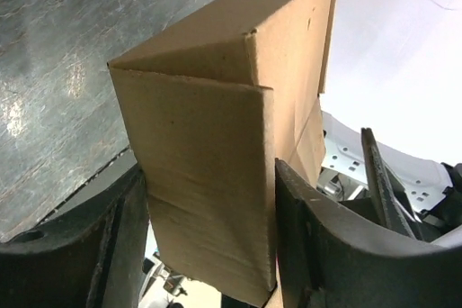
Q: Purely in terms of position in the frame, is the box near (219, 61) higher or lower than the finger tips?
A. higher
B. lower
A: A. higher
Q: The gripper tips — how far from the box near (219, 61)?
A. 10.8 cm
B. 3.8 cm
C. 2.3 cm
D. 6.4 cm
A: D. 6.4 cm
